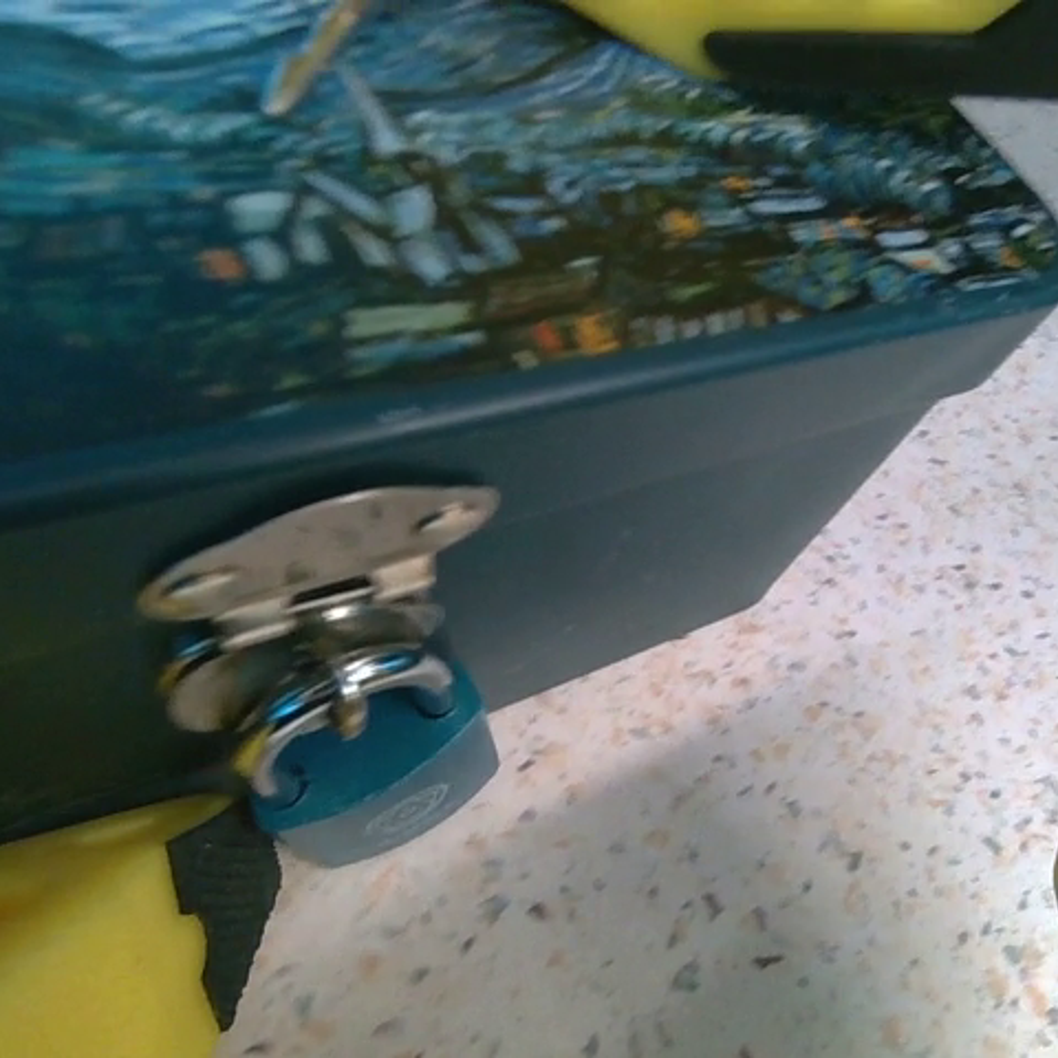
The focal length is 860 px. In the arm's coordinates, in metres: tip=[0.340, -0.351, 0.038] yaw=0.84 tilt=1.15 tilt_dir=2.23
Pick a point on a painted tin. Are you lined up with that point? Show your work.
Painted tin: pixel (651, 510)
Going straight down, the gripper lands at: (593, 896)
Offset right in the picture ≈ -0.010 m (as if seen from straight overhead; perspective puts the point's pixel right of the landing spot)
Offset up in the picture ≈ 0.026 m
Picture right, in the arm's axes = (cos(yaw), sin(yaw)) = (cos(0.84), sin(0.84)) = (0.667, 0.745)
Picture up, in the arm's axes = (-sin(yaw), cos(yaw)) = (-0.745, 0.667)
Move = offset right * picture right + offset up * picture up = -0.010 * (0.667, 0.745) + 0.026 * (-0.745, 0.667) = (-0.026, 0.010) m
Goal = tip + move = (0.340, -0.351) + (-0.026, 0.010) = (0.314, -0.341) m
Distance to move = sqrt((-0.026)^2 + 0.010^2) = 0.028 m
Lined up (within 0.02 m)? 0.028 >= 0.02, so no
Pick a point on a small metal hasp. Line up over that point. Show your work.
Small metal hasp: pixel (318, 563)
Going straight down, the gripper lands at: (593, 896)
Offset right in the picture ≈ -0.039 m
Offset up in the picture ≈ 0.006 m
Picture right, in the arm's axes = (cos(yaw), sin(yaw)) = (cos(0.84), sin(0.84)) = (0.667, 0.745)
Picture up, in the arm's axes = (-sin(yaw), cos(yaw)) = (-0.745, 0.667)
Move = offset right * picture right + offset up * picture up = -0.039 * (0.667, 0.745) + 0.006 * (-0.745, 0.667) = (-0.030, -0.025) m
Goal = tip + move = (0.340, -0.351) + (-0.030, -0.025) = (0.310, -0.376) m
Distance to move = sqrt((-0.030)^2 + (-0.025)^2) = 0.039 m
Lined up before moving (within 0.02 m)? 0.039 >= 0.02, so no
